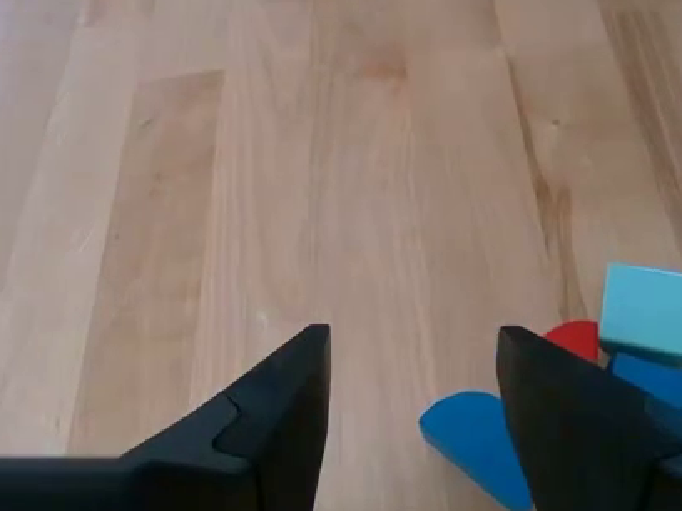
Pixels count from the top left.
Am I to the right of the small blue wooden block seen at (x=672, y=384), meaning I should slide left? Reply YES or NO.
NO
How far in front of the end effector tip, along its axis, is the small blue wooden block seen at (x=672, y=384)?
1.7 in
